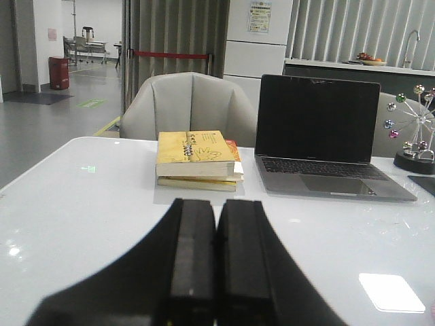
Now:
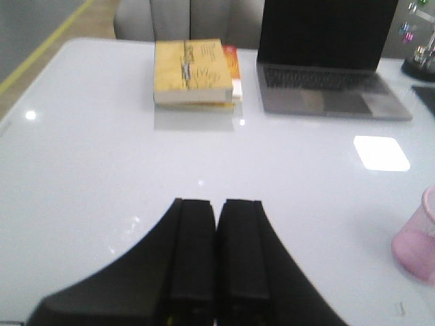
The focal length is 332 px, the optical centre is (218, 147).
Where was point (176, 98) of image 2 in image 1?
[178, 172]
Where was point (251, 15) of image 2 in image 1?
[246, 123]
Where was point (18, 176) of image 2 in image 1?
[0, 240]
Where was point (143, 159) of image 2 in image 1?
[140, 227]
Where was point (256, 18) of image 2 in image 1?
[251, 125]
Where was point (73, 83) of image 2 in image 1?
[74, 165]
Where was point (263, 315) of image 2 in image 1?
on the gripper
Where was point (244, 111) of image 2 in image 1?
[246, 191]
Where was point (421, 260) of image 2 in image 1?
out of view
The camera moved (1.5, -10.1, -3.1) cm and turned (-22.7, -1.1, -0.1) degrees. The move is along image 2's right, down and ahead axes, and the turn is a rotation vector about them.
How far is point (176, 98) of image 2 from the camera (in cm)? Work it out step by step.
Match in image 1: (178, 172)
Lens distortion: small
Corrected for the turn = (178, 172) rotated by (22.7, 1.1, 0.1) degrees = (183, 37)
Disparity in y = 37 - 98 = -61 px
Pixels from centre = 37 - 147 = -110 px
Depth = (focal length · move down - pixels from centre · move ahead) / disparity = (332 · (-10.1) - (-110) · (-3.1)) / (-61) = (-3353.2 - 341) / (-61) = -3694.2 / (-61) = 60.6 cm
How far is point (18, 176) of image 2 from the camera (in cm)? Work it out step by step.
Match in image 1: (0, 240)
Lens distortion: small
Corrected for the turn = (0, 240) rotated by (22.7, 1.1, 0.1) degrees = (15, 105)
Disparity in y = 105 - 176 = -71 px
Pixels from centre = 105 - 147 = -42 px
Depth = (focal length · move down - pixels from centre · move ahead) / disparity = (332 · (-10.1) - (-42) · (-3.1)) / (-71) = (-3353.2 - 130.2) / (-71) = -3483.4 / (-71) = 49.1 cm
